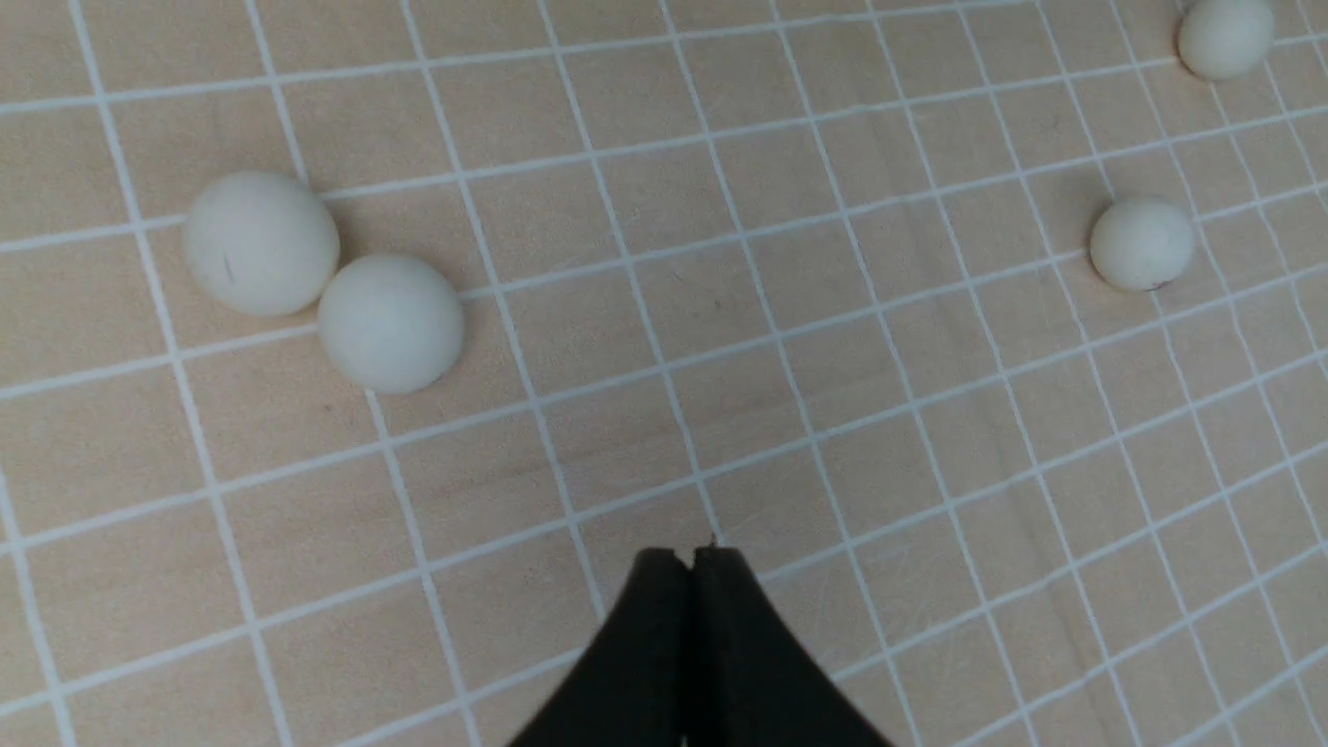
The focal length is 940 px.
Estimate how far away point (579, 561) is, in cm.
29.5
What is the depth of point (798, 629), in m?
0.32
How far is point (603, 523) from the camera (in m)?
0.30
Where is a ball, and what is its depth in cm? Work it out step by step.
Position in the image: (260, 229)
Endpoints: (261, 172), (261, 315)
Size in the image = 315 − 172 = 143 px
Real size ≈ 3.8 cm
Distance from the camera = focal length × real size ÷ size in the image = 940 × 3.8 ÷ 143 = 25.0 cm
